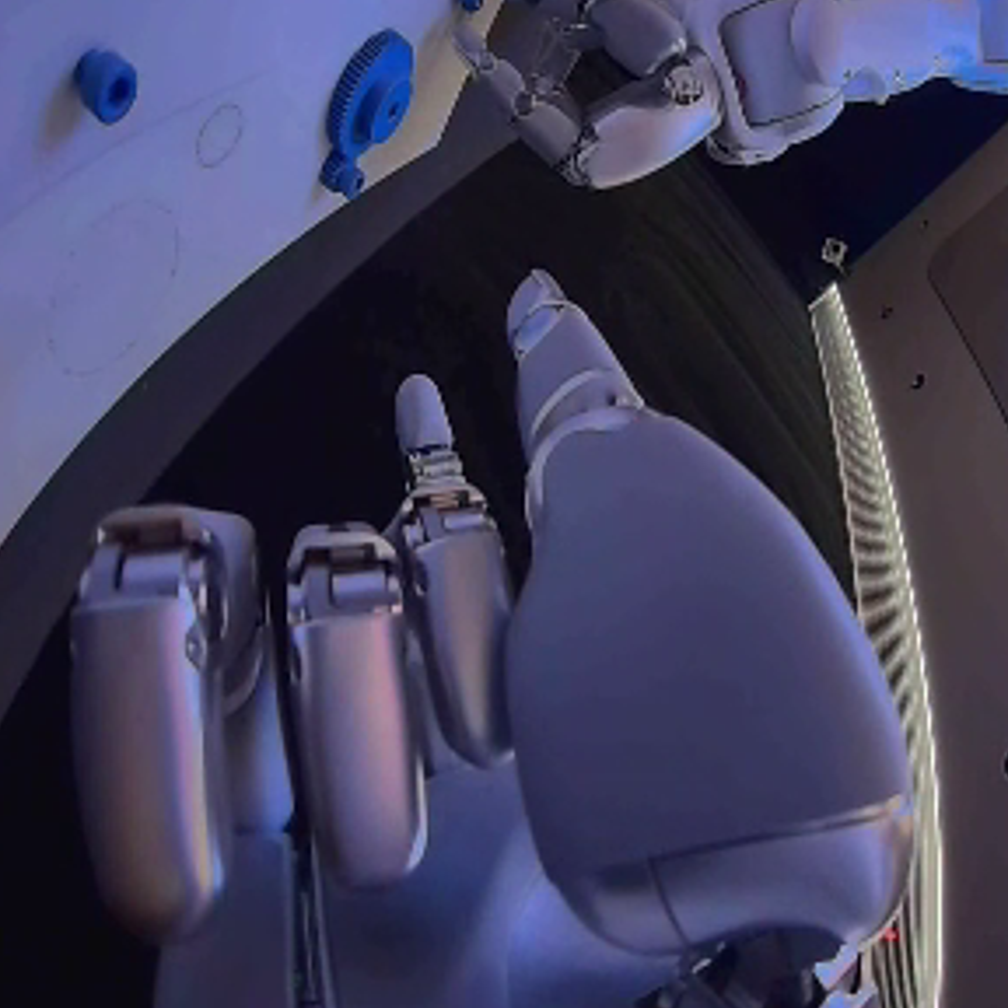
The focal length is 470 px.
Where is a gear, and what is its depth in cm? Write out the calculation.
Position in the image: (365, 99)
Edges: (326, 188), (401, 38)
Size in pixels = √((401 − 326)² + (188 − 38)²) = 168 px
Actual size ≈ 8.0 cm
Depth = focal length × actual size ÷ size in pixels = 470 × 8.0 ÷ 168 = 22.4 cm
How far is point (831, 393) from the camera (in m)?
2.384
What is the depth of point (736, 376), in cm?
156.2
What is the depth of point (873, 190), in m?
2.281
